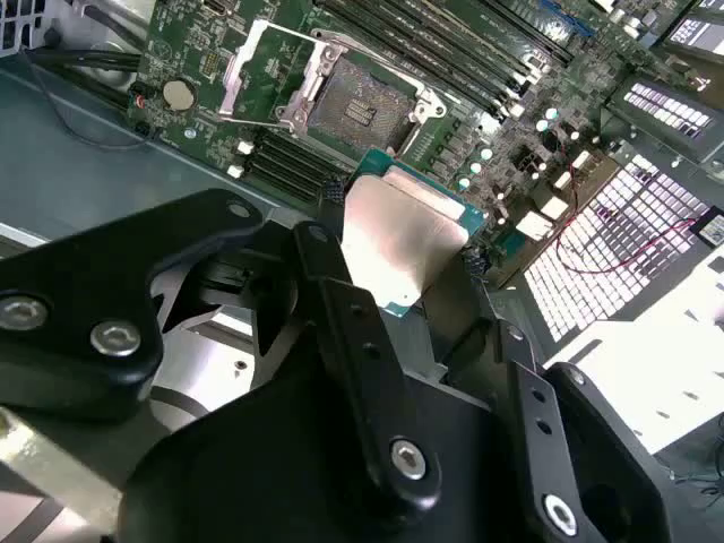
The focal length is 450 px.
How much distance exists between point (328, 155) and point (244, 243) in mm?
239

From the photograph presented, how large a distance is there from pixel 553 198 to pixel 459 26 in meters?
0.13

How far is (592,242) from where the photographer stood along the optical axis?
0.29 meters

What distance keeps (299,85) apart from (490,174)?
0.499 ft

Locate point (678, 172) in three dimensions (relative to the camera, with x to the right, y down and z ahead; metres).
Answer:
(0.180, -0.055, 0.251)

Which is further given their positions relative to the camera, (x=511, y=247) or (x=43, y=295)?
(x=511, y=247)

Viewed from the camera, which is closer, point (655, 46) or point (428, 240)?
point (428, 240)

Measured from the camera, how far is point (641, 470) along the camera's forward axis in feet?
0.29

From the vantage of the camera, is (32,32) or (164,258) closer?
(164,258)

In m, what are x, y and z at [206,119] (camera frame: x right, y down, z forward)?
(-0.109, -0.106, 0.316)

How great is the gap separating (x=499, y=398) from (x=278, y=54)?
0.888ft

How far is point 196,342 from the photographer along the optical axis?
1.340ft

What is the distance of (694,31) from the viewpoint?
9.57 inches

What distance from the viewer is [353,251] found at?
5.74 inches

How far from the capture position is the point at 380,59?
0.945ft

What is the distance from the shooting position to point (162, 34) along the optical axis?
0.935 ft

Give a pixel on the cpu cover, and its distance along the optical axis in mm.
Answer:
(267, 68), 296 mm

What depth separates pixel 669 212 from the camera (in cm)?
24.6
